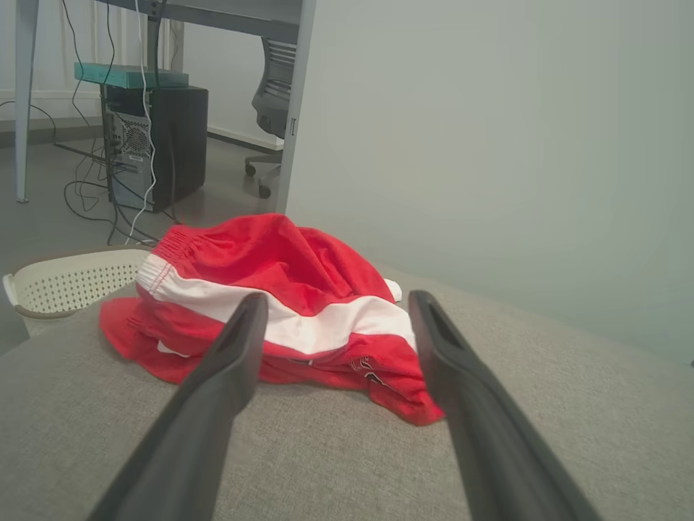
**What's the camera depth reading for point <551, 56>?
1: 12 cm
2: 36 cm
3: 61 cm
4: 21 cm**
3

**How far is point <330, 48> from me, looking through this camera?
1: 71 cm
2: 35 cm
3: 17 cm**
1

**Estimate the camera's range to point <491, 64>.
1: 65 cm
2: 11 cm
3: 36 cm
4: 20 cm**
1

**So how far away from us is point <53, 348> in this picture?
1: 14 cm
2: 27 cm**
2

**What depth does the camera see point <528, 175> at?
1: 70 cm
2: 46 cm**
1

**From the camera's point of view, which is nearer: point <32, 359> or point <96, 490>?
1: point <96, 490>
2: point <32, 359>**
1

